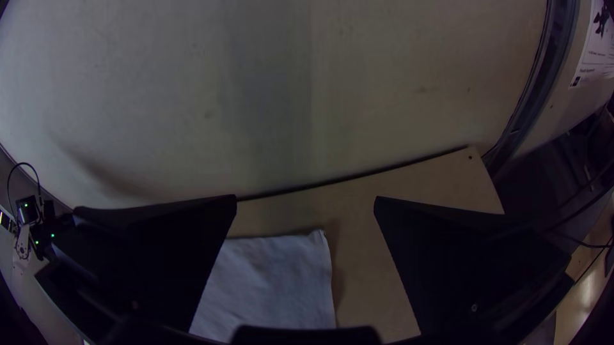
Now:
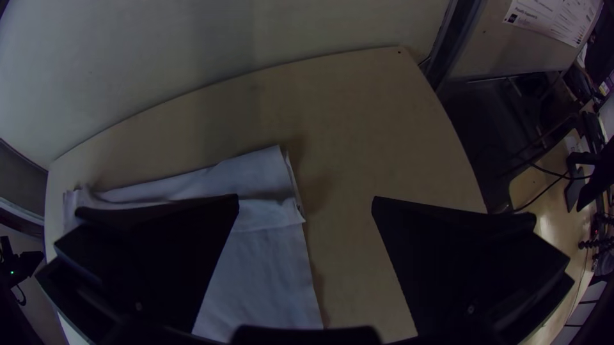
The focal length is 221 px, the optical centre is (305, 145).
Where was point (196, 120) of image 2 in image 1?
[245, 241]
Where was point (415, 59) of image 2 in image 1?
[481, 153]
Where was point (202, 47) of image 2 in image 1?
[246, 165]
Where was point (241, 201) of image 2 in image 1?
hidden
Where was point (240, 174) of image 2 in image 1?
[294, 315]
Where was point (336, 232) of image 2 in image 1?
out of view
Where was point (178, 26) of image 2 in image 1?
[213, 144]
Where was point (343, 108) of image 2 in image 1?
hidden
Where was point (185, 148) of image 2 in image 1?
[234, 270]
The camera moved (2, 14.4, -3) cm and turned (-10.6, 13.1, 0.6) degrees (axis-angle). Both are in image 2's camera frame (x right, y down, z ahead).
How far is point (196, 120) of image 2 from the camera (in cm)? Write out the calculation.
Match in image 1: (245, 241)
Lens distortion: too large to triangulate
Depth ≈ 35.3 cm
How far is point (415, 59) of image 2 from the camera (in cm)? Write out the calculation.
Match in image 1: (481, 153)
Lens distortion: too large to triangulate
Depth ≈ 45.6 cm
